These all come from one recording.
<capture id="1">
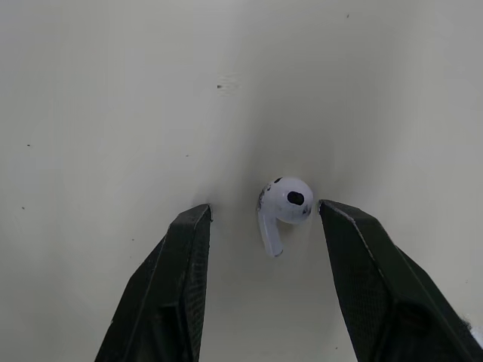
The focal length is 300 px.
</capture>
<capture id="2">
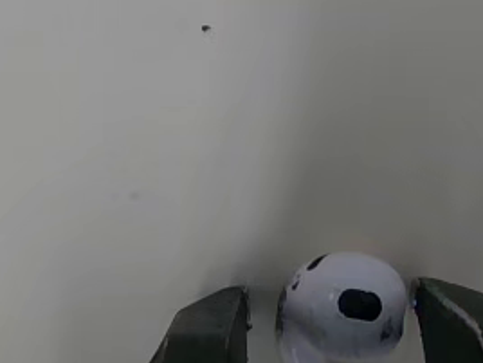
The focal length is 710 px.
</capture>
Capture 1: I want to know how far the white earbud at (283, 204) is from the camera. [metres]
0.096 m
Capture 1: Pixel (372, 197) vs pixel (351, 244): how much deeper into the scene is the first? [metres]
0.029 m
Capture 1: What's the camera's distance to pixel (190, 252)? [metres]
0.069 m
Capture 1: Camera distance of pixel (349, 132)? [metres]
0.099 m
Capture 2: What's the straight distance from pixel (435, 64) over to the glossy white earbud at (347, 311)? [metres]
0.034 m
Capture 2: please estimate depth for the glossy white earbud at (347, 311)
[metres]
0.092 m
